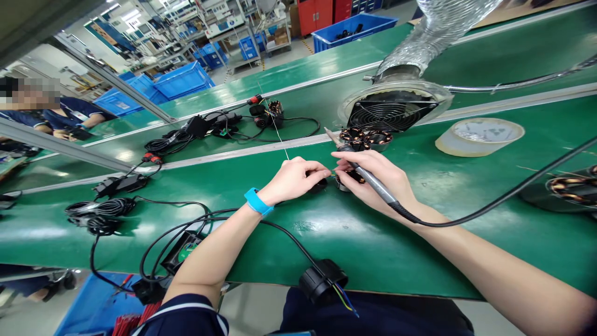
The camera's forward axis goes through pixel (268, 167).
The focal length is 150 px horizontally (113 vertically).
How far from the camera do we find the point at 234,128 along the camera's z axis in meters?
0.585

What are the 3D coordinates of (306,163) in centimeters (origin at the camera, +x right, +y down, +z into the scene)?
(6.5, -1.0, 25.3)

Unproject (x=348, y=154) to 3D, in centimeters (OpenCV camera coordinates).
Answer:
(11.4, -2.6, 21.1)

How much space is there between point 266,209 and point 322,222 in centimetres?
13.8

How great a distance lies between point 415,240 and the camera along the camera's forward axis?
0.784 feet

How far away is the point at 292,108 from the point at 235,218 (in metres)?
0.560

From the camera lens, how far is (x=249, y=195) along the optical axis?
0.820ft

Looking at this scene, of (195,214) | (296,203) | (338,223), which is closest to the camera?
(338,223)

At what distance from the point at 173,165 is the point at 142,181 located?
0.127 metres

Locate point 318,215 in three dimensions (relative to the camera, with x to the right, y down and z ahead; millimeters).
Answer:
(102, 130, 304)

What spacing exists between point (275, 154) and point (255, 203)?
251 millimetres

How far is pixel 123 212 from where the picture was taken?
0.482 meters

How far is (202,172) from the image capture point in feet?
1.665

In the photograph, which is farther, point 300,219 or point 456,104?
point 456,104

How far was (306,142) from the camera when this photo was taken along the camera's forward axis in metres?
0.432

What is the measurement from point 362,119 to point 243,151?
0.349 m

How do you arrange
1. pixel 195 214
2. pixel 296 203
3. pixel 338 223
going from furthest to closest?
pixel 195 214, pixel 296 203, pixel 338 223

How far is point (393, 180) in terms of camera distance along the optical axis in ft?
0.606

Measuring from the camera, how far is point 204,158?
21.41 inches

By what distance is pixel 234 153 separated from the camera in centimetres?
50.9

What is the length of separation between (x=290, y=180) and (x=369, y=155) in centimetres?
12.2
